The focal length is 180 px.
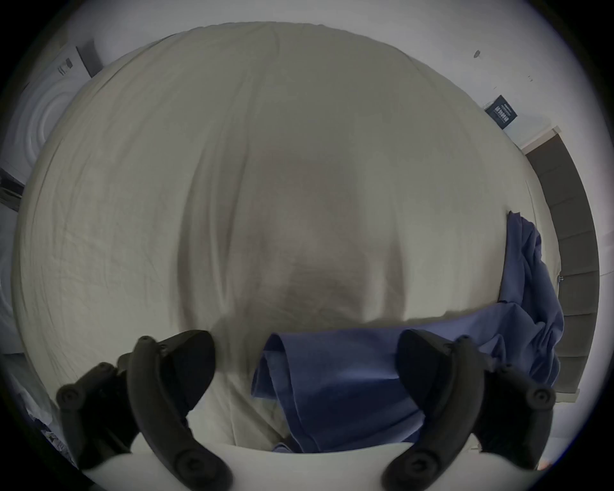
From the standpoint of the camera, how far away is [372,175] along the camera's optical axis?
134 millimetres

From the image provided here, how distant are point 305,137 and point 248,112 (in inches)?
2.31

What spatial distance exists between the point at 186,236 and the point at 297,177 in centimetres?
8.9

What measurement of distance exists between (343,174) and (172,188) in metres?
0.134

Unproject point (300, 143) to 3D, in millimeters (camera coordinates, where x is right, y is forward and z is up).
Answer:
(-6, 130, 82)

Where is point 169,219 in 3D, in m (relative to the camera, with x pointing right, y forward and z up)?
(-0.100, 0.107, 0.020)

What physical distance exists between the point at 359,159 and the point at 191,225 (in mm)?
136

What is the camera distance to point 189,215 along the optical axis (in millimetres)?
108

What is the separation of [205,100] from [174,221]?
0.426 ft

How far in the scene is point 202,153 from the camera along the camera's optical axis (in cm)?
11.6

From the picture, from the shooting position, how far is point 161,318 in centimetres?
9.5

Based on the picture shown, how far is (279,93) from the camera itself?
0.133m

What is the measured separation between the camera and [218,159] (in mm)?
117

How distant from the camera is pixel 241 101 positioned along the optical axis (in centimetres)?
12.8

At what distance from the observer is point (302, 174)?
12.6 cm

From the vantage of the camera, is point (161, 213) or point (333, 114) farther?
point (333, 114)

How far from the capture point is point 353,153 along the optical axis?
0.133m

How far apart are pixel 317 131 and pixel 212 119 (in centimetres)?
9.6

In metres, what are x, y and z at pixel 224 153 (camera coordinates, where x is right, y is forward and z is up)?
(-0.064, 0.118, 0.071)
